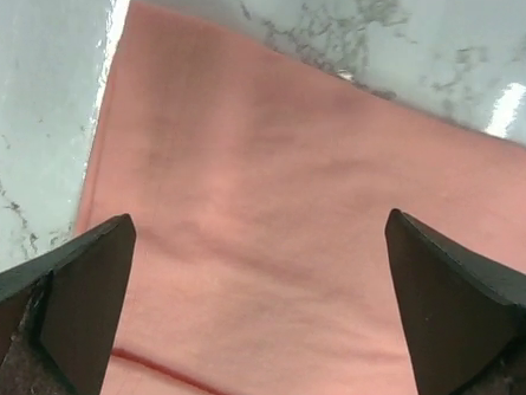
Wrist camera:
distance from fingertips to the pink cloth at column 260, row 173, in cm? Approximately 4.4 cm.
